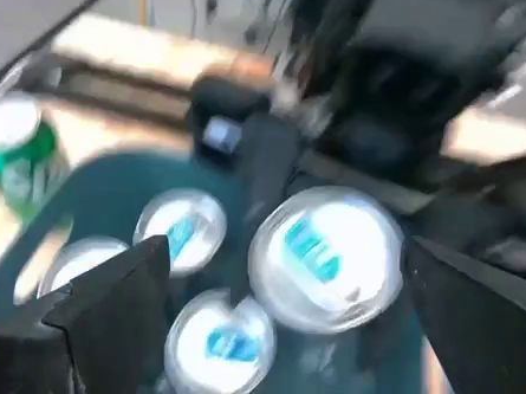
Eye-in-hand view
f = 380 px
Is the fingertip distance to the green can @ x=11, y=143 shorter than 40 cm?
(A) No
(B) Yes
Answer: B
